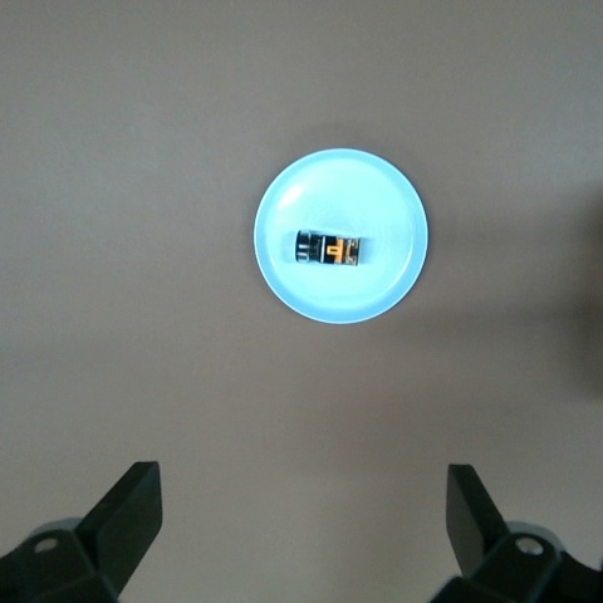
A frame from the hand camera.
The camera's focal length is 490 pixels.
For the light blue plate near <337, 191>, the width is 7in.
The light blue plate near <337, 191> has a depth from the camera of 20in.
